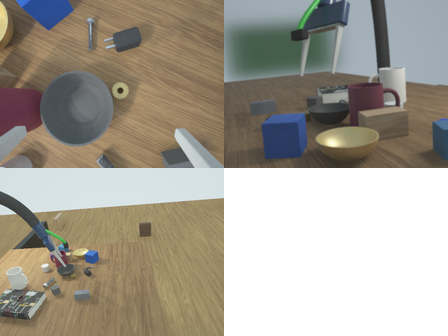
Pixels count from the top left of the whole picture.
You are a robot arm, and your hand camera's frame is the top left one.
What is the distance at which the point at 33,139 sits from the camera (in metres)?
0.199

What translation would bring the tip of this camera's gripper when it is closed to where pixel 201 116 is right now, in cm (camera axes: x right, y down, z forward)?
(15.2, 1.7, 10.0)

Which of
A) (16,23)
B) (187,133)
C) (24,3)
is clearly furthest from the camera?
(16,23)

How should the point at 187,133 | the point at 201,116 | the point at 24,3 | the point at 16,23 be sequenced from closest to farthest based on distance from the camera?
the point at 187,133 → the point at 24,3 → the point at 201,116 → the point at 16,23

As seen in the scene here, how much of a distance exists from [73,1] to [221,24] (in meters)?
0.261

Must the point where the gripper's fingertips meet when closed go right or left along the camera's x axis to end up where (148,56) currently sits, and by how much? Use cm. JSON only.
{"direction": "right", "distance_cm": 7.2}

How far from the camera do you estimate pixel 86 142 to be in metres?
0.158

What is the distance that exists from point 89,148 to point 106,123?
0.065m

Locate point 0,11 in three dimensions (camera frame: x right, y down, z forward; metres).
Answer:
(-0.202, -0.131, 0.209)

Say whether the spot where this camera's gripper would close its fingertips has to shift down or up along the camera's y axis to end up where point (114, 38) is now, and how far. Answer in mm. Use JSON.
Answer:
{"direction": "up", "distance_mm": 105}

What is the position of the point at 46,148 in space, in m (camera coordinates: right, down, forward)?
(-0.112, 0.111, 0.196)

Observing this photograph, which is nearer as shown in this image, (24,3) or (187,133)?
(187,133)

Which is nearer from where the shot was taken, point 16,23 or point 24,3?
point 24,3

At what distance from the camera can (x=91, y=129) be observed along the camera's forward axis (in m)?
0.179

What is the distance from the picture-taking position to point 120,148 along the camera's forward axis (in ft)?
0.618

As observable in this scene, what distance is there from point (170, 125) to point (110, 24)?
201mm

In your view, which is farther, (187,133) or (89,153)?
(89,153)

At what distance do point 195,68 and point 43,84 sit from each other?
0.262 metres

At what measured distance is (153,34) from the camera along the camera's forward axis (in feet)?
0.653

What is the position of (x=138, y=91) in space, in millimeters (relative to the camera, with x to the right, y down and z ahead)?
(44, 13, 193)

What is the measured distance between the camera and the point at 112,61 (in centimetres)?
20.0

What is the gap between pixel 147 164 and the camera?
0.184m

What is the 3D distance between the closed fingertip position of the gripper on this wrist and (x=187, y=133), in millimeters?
59

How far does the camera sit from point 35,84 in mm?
206

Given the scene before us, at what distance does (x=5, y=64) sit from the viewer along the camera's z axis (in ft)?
0.699

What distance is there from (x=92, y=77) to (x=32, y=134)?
15.0cm

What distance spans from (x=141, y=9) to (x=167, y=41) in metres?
0.073
